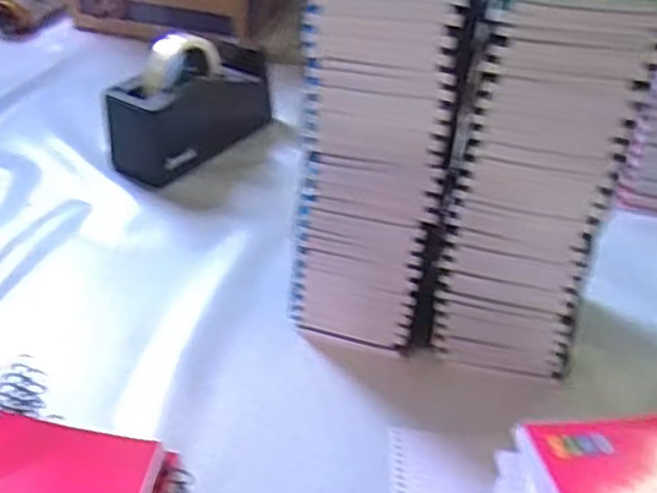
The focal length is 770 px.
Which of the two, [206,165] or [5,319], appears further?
[206,165]

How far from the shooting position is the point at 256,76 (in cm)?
83.7

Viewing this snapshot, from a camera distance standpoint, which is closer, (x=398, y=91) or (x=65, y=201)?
(x=398, y=91)

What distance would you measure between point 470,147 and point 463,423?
0.191m

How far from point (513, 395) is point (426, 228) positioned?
144 mm

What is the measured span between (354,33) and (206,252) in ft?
0.928

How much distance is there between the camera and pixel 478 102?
1.602ft

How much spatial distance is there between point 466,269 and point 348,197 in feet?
0.317

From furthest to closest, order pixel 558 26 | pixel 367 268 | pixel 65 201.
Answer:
pixel 65 201 → pixel 367 268 → pixel 558 26

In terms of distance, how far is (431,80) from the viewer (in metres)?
0.481

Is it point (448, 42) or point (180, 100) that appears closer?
point (448, 42)

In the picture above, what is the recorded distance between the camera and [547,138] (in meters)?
0.497

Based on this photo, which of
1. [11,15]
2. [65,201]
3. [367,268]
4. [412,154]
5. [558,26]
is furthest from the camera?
[11,15]

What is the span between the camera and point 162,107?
754mm

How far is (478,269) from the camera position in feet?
1.823

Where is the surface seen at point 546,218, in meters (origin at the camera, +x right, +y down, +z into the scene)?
(0.137, -0.018, 0.526)

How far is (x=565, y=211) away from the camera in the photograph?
0.520 meters

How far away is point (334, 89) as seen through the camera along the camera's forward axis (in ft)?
1.628

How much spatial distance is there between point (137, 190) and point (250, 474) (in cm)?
35.3

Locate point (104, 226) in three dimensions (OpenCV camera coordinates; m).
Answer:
(-0.210, -0.018, 0.703)

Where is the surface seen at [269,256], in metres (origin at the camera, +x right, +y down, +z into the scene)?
(-0.054, 0.009, 0.688)

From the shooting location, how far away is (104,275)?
656mm

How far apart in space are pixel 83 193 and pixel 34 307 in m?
0.166
